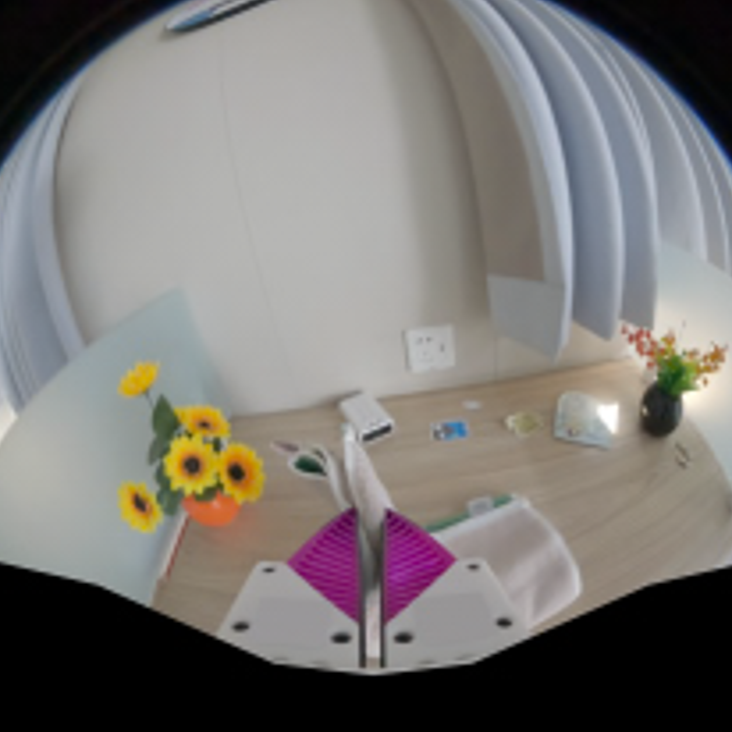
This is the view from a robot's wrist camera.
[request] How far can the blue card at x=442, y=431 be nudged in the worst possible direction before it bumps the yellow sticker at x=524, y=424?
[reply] ~0.072 metres
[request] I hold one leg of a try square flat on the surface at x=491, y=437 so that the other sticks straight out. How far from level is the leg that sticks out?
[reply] ~90°
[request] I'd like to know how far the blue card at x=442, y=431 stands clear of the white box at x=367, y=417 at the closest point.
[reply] ~0.065 metres
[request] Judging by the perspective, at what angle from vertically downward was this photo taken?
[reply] ~61°
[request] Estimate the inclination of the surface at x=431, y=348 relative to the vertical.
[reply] ~0°
